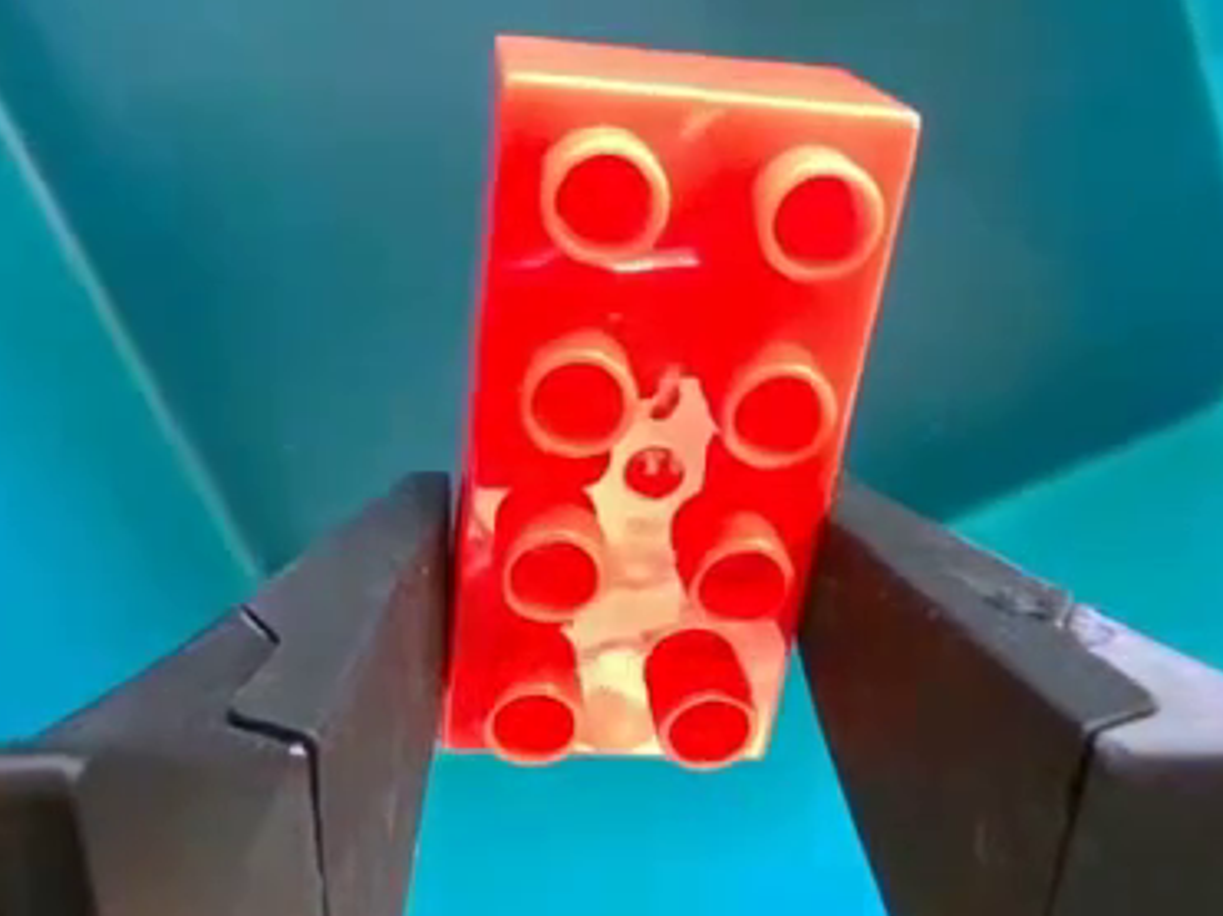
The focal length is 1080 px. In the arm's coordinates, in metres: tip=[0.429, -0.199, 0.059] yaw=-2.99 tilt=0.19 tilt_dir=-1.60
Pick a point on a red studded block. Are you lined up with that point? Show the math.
Red studded block: at (684, 387)
Where the gripper would land: (646, 533)
Offset right in the picture: about 0.001 m
Offset up in the picture: about 0.018 m
Picture right, in the arm's axes = (cos(yaw), sin(yaw)) = (cos(-2.99), sin(-2.99)) = (-0.989, -0.151)
Picture up, in the arm's axes = (-sin(yaw), cos(yaw)) = (0.151, -0.989)
Move = offset right * picture right + offset up * picture up = 0.001 * (-0.989, -0.151) + 0.018 * (0.151, -0.989) = (0.002, -0.018) m
Target = tip + move = (0.429, -0.199) + (0.002, -0.018) = (0.431, -0.217) m
Length of the move = sqrt(0.002^2 + (-0.018)^2) = 0.018 m
Lined up (within 0.02 m)? 0.018 < 0.02, so yes
